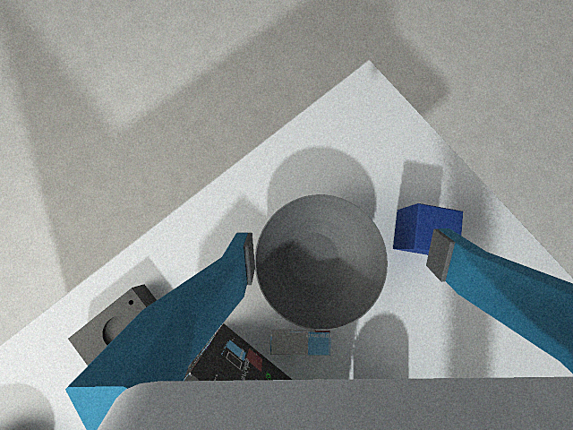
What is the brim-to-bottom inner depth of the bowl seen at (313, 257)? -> approximately 0.053 m
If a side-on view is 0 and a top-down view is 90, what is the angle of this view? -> approximately 82 degrees
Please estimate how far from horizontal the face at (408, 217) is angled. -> approximately 90 degrees
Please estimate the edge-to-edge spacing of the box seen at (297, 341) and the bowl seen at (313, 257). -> approximately 0.037 m
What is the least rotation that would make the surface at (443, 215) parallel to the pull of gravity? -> approximately 90 degrees
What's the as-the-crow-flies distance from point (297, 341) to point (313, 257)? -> approximately 0.099 m
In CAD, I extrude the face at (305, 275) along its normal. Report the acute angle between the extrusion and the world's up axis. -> approximately 0 degrees
